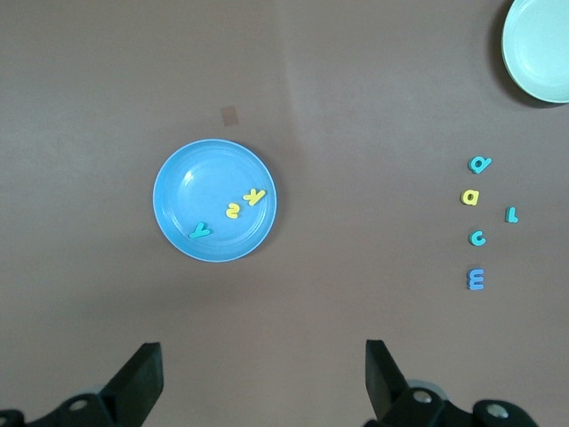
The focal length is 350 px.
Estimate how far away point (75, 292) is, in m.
0.599
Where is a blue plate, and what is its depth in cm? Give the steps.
Position in the image: (210, 175)
Opposite edges: (153, 201), (276, 201)
Apparent span = 276 − 153 = 123 px
Actual span ≈ 19.7 cm
Depth = focal length × actual span ÷ apparent span = 350 × 19.7 ÷ 123 = 56.1 cm
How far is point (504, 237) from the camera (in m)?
0.585
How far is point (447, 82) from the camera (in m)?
0.549
